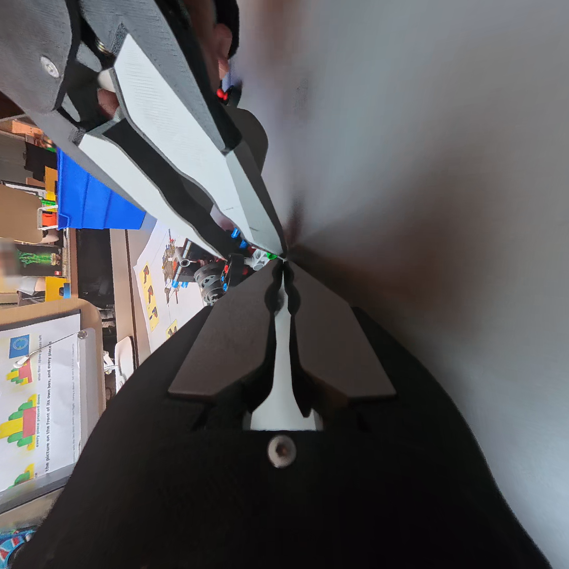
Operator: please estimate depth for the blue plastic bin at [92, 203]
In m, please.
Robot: Roughly 0.331 m.
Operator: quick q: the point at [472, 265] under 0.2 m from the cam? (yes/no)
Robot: Yes.
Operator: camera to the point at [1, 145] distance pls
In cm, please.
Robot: Roughly 425.5 cm.
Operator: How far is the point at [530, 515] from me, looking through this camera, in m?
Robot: Roughly 0.076 m.
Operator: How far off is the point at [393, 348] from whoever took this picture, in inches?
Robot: Roughly 3.1 in.
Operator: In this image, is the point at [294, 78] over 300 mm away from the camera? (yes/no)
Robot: No.
